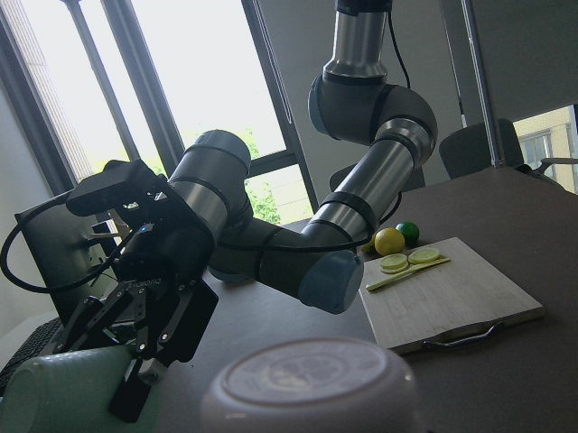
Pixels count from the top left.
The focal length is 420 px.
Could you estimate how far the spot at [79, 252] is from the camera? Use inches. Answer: 46.5 in
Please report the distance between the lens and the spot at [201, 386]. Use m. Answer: 0.690 m
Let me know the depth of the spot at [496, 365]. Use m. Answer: 0.531 m
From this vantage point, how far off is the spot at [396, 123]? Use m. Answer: 0.594 m
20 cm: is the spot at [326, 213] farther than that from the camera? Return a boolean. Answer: True
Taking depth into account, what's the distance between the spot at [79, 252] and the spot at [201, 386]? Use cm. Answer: 68.7 cm
